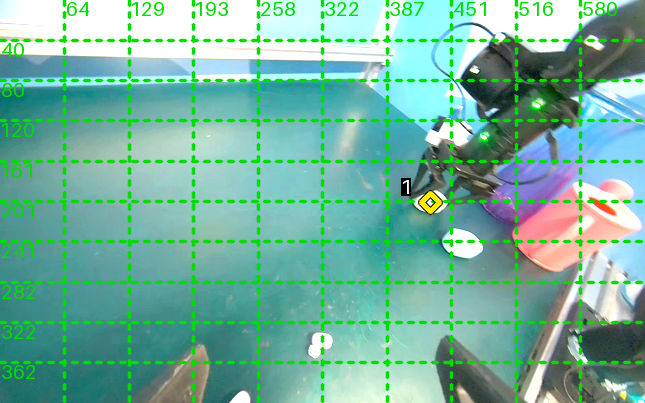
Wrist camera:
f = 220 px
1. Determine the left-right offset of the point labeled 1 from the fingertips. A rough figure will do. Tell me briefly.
Maybe 8 inches right.
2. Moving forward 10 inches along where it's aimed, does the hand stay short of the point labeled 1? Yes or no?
yes
